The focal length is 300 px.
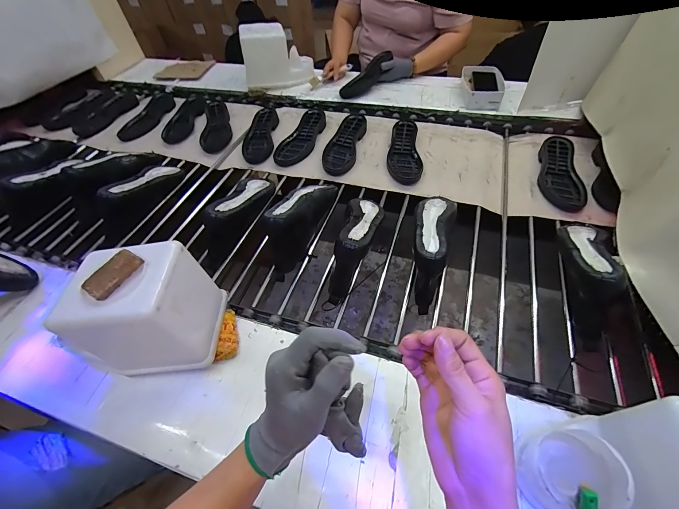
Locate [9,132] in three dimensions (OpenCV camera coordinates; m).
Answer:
(-1.239, -0.460, 1.133)

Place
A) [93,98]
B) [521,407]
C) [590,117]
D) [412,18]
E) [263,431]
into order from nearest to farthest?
[263,431] < [521,407] < [590,117] < [412,18] < [93,98]

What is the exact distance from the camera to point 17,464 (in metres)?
0.510

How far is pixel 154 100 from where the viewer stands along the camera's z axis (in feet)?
3.740

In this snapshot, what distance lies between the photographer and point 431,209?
2.196ft

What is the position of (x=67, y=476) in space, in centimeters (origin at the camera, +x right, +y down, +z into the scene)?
(-45.7, 37.3, 50.8)

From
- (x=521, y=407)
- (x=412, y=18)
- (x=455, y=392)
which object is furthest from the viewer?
(x=412, y=18)

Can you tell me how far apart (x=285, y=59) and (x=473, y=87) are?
0.661 m

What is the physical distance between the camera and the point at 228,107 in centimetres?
111.7

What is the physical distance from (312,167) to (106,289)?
616 millimetres

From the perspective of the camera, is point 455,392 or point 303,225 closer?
point 455,392

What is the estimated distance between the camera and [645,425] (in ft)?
1.059

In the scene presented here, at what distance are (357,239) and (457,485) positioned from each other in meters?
0.397

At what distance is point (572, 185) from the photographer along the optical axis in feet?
2.420

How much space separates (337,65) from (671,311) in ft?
3.788

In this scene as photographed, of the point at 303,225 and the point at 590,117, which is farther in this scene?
the point at 590,117

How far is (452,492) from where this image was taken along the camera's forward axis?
0.217 metres

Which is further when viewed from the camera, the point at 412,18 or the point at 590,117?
the point at 412,18

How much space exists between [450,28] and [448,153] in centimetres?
52.8

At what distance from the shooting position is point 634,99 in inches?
26.65

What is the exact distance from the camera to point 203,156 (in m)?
0.968

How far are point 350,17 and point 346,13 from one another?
2.3cm

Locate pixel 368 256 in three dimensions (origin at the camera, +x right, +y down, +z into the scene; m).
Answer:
(0.085, 0.005, 0.876)
